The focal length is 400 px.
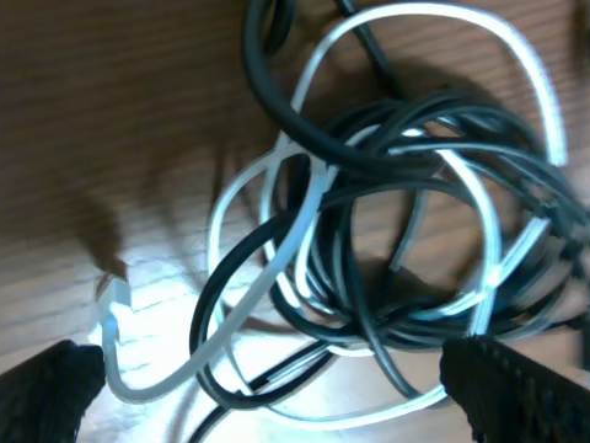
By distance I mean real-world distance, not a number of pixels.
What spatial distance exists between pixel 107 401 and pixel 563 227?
7.41 inches

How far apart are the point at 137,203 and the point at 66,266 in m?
0.030

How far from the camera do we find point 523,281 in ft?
0.565

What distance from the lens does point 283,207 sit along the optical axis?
0.467 feet

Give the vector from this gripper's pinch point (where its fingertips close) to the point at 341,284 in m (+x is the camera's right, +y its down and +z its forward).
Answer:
(0.022, -0.012, 0.044)

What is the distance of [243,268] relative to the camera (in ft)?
0.470

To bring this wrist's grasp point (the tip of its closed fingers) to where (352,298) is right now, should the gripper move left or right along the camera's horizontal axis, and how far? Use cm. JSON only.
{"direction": "right", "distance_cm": 2.5}

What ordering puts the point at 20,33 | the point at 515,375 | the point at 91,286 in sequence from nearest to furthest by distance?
1. the point at 515,375
2. the point at 20,33
3. the point at 91,286

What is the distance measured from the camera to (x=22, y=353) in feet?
0.413

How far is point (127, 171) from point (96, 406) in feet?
0.279

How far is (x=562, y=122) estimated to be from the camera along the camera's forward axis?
175mm

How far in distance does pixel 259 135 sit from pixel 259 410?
4.25 inches

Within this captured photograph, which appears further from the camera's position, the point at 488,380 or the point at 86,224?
the point at 86,224

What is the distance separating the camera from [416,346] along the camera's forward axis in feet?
0.523

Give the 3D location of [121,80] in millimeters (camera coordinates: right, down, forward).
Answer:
(-53, -43, 117)

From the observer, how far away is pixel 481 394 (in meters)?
0.083

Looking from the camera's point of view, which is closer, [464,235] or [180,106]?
[180,106]

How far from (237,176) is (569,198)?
12.6cm

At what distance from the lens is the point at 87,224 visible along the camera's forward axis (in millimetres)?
124

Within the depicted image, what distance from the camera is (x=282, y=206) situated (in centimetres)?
14.2

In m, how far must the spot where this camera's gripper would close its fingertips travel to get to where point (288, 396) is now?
0.069

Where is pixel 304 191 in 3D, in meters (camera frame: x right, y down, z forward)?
(0.003, -0.010, 0.139)

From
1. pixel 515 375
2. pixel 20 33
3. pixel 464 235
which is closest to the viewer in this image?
pixel 515 375

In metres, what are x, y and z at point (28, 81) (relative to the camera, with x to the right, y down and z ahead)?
(-0.077, -0.040, 0.110)

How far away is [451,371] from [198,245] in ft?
0.281

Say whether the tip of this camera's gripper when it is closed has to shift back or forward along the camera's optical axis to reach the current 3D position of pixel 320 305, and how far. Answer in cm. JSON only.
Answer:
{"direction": "forward", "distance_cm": 4.9}
